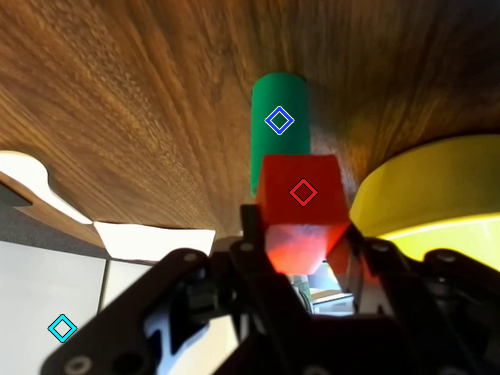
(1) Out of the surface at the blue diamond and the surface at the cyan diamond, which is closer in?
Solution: surface at the blue diamond
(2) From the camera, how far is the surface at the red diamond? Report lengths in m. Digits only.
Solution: 0.142
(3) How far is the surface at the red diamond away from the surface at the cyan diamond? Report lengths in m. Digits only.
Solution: 1.720
